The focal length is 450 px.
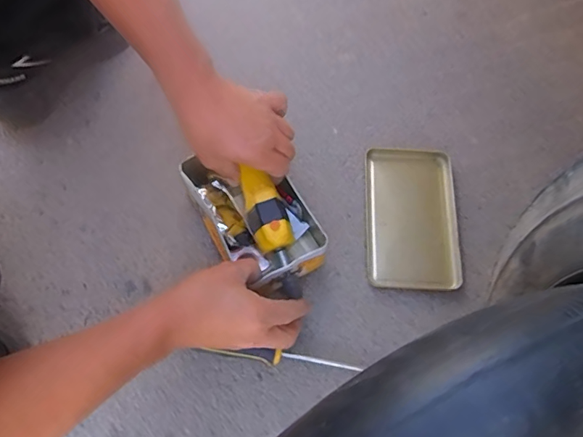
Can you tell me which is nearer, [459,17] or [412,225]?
[412,225]

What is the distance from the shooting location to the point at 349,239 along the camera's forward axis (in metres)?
0.52

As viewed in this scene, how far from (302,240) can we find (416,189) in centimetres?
15.6

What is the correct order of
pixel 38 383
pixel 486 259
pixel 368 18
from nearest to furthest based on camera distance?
pixel 38 383, pixel 486 259, pixel 368 18

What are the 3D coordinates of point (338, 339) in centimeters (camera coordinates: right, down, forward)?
(5.0, 12.7, 47.4)

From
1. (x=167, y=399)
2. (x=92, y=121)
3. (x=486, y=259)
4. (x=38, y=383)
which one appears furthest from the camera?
(x=92, y=121)

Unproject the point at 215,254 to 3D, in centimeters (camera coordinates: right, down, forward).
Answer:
(-8.6, 4.1, 51.1)

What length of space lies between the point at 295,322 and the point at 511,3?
0.58 metres

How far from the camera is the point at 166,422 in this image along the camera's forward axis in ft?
1.44

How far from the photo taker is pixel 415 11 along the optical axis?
670 mm

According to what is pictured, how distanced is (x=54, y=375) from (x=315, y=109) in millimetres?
427

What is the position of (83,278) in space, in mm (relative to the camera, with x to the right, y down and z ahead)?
(-228, 66, 493)

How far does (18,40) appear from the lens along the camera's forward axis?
0.49 m

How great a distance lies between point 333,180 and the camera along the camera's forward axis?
55.1cm

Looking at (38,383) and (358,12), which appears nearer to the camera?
(38,383)

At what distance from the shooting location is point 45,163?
1.810 ft

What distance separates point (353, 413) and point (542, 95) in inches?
23.30

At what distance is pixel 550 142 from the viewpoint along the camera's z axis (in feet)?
1.88

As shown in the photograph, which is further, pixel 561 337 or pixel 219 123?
pixel 219 123

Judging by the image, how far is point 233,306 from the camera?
0.38 meters

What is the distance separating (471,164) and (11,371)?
51.6 centimetres

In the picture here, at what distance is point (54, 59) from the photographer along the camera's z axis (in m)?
0.54

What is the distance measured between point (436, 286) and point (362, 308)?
0.09 meters
